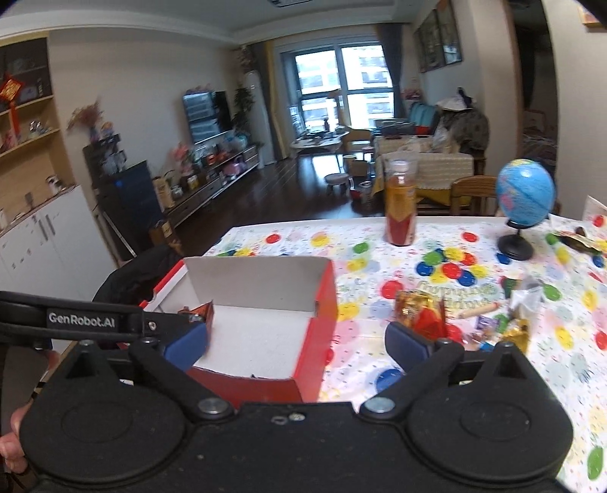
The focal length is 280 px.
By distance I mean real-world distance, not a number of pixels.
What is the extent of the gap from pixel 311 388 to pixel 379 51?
515.3cm

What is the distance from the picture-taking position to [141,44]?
6.876ft

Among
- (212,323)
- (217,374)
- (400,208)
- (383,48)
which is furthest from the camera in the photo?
(383,48)

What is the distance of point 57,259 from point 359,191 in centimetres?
256.8

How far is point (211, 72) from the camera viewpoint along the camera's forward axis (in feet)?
11.268

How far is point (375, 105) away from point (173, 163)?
3436 mm

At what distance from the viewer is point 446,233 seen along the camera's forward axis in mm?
610

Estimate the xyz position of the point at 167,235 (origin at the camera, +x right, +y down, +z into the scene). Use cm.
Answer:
(-114.9, -20.5, 231.4)

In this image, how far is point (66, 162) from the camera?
146.2 cm

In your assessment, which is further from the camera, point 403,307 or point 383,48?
point 383,48

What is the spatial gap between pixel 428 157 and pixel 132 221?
236.9 centimetres

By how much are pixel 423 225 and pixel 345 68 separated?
4672mm

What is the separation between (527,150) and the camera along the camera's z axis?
2430mm

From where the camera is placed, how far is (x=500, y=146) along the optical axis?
1.636 meters

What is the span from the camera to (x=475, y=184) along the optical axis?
838 millimetres

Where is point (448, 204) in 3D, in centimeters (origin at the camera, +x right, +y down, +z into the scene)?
(116.0, -41.6, 193.8)

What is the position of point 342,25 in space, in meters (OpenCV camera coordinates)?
(0.729, -3.790, 3.412)

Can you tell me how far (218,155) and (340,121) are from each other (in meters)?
2.154

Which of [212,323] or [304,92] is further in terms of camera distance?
[304,92]

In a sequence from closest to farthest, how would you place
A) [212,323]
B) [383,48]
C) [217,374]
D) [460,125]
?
[217,374] < [212,323] < [460,125] < [383,48]

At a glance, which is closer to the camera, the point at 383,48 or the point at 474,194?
the point at 474,194

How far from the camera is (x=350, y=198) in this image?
2.891 meters

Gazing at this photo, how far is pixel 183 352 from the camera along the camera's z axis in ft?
0.323
